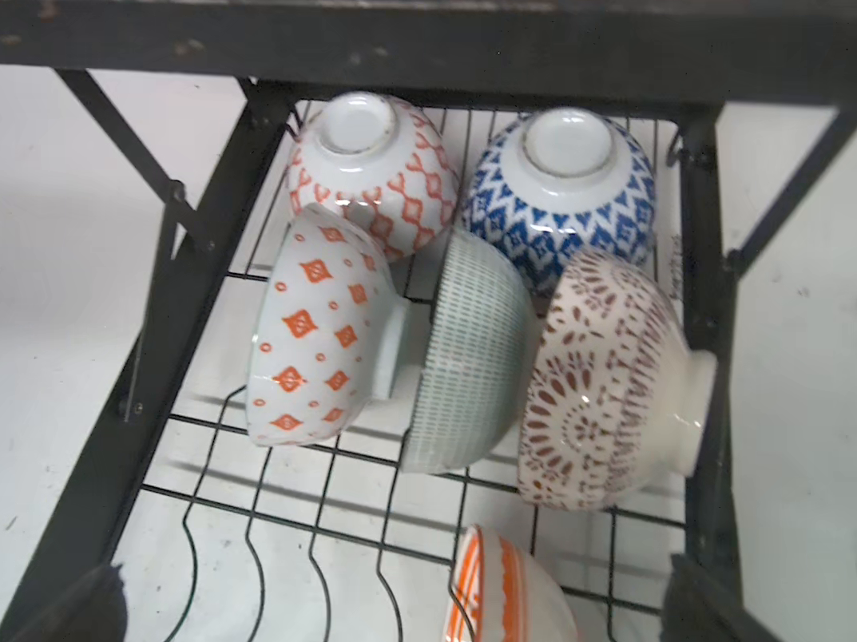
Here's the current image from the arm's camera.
Ignoring sideways offset, the blue bowl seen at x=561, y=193 is ahead of the fingertips along the tool axis by eight inches.
Before approaching the blue bowl, the arm must first move three inches to the right and zero inches up.
